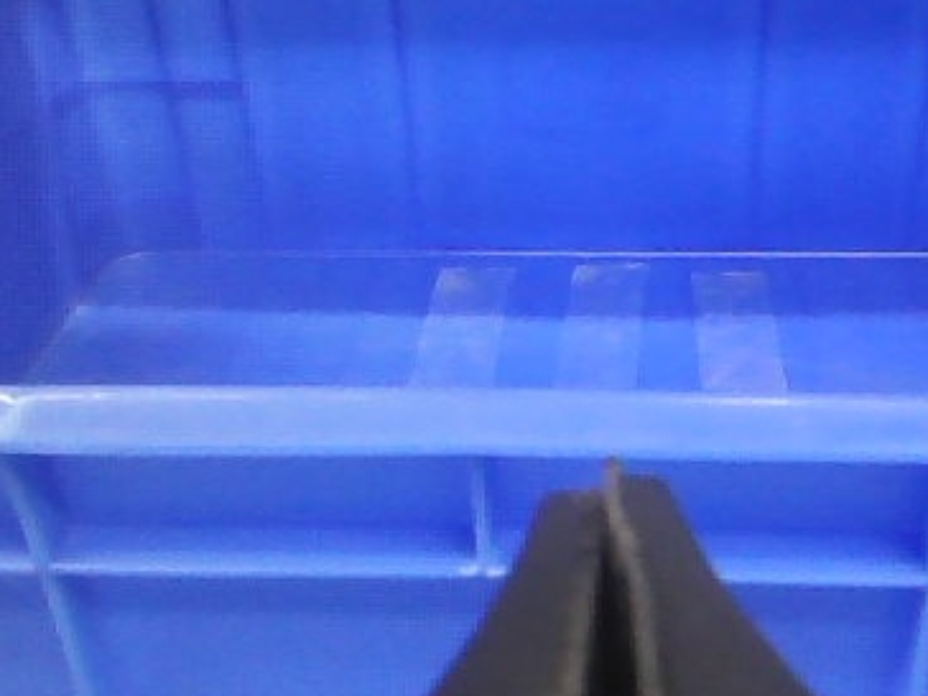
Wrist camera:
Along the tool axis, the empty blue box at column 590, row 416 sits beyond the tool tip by 65 millimetres.
